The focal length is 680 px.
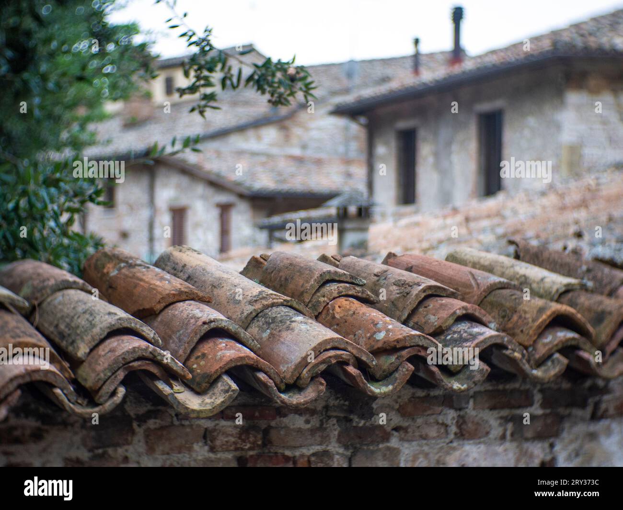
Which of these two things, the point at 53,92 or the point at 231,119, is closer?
the point at 53,92

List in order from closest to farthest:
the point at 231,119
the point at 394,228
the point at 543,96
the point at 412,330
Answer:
the point at 412,330 < the point at 394,228 < the point at 543,96 < the point at 231,119

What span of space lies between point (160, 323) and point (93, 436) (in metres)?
0.41

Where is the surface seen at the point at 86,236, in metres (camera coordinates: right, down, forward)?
(-1.49, -0.12, 4.50)

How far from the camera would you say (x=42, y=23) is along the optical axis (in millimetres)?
4660

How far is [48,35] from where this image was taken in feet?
17.4

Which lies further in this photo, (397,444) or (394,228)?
(394,228)

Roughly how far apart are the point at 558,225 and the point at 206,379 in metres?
4.23

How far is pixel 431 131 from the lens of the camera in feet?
47.8

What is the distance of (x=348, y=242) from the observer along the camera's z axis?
6727 millimetres

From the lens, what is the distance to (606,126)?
1201 cm

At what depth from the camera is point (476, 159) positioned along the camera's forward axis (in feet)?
44.9

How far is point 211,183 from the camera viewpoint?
57.1 ft

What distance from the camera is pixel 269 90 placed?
3887 mm

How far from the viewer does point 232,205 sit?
17078 mm

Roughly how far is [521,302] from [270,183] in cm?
1451

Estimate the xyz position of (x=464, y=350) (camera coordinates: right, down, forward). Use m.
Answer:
(0.53, 0.33, 2.36)

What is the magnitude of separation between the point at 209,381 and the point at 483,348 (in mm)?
992

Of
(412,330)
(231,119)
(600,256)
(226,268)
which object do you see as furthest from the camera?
(231,119)

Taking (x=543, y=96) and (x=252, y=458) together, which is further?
(x=543, y=96)

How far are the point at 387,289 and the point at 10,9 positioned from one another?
13.4 ft

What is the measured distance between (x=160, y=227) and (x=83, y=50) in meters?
13.6

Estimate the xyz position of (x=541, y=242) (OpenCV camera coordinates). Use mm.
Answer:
(1642, -92, 4852)
